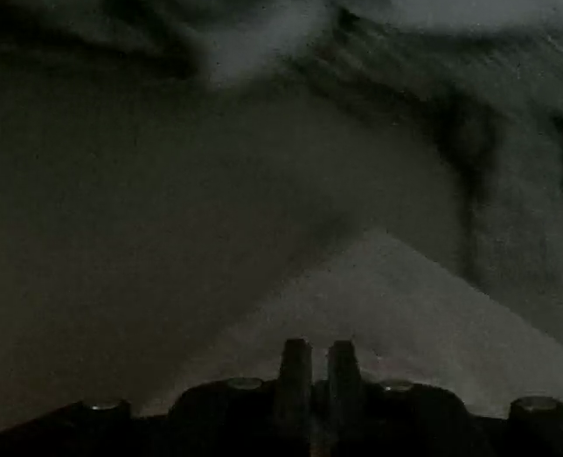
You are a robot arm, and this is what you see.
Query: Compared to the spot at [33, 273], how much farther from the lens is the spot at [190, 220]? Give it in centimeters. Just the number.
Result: 3.2
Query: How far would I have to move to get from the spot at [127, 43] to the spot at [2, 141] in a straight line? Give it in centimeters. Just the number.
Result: 5.0
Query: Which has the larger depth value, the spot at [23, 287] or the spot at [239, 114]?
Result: spot at [239, 114]
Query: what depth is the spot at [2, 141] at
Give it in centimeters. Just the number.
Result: 18.5
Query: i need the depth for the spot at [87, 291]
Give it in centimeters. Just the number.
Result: 18.5
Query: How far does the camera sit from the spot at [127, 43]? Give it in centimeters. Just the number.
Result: 19.7
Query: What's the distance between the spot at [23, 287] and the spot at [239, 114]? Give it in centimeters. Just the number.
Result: 10.0
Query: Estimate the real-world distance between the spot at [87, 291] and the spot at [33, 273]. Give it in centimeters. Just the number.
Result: 1.7
